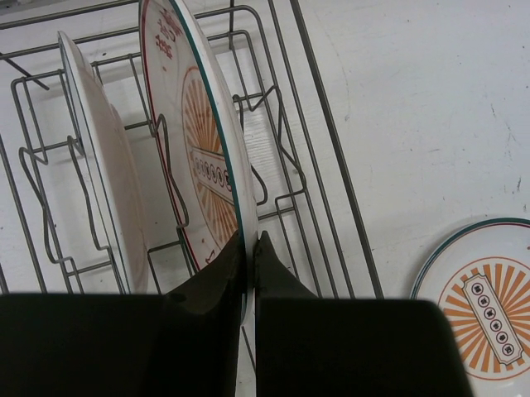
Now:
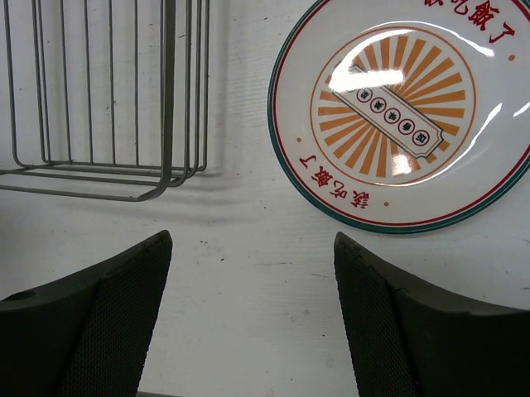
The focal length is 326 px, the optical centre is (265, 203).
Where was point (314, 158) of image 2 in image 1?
hidden
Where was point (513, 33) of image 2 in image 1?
out of view
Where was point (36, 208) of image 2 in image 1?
out of view
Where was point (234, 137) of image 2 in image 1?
hidden
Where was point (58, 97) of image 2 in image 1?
hidden
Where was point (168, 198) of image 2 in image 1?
out of view
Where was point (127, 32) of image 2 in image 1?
hidden
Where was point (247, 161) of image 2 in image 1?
hidden
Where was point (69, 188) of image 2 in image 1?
out of view
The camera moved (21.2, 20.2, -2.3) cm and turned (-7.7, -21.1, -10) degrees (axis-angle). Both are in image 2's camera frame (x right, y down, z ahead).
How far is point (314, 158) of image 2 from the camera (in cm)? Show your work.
In image 1: hidden, so can't triangulate
Depth by eye ≈ 27.6 cm
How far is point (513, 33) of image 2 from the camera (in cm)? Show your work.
In image 1: out of view, so can't triangulate
Depth by eye ≈ 21.9 cm
